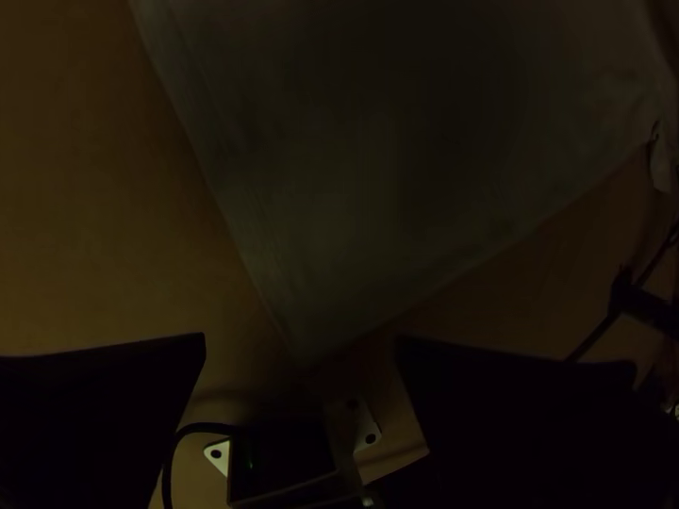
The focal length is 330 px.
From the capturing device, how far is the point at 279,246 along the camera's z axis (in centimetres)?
15.6

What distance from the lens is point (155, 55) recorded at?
4.66 inches

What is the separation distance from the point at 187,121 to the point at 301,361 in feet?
0.46

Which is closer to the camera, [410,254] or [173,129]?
[173,129]

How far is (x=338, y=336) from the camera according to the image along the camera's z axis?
17.5cm

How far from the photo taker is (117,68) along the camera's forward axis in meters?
0.12

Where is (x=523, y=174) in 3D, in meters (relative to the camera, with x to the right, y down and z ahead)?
(0.119, -0.050, 0.181)

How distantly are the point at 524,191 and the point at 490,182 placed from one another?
0.03 meters

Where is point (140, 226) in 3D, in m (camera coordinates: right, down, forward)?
(-0.097, -0.014, 0.138)

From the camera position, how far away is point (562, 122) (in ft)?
0.60

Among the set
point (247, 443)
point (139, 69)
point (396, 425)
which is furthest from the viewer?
point (396, 425)

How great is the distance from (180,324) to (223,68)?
5.20 inches

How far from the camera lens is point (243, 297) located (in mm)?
158

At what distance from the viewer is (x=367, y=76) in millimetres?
146

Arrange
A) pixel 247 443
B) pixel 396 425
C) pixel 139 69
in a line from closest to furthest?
pixel 139 69 < pixel 247 443 < pixel 396 425

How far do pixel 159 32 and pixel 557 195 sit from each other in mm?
264

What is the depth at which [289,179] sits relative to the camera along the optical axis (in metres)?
0.15

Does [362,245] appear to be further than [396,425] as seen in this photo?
No

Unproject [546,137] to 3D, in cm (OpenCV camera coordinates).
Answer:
(14.4, -7.9, 18.0)

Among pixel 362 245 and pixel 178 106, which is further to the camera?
pixel 362 245

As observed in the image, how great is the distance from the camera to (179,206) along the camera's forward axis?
0.462ft

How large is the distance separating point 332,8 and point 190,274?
6.15 inches

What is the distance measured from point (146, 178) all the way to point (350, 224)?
10.3cm
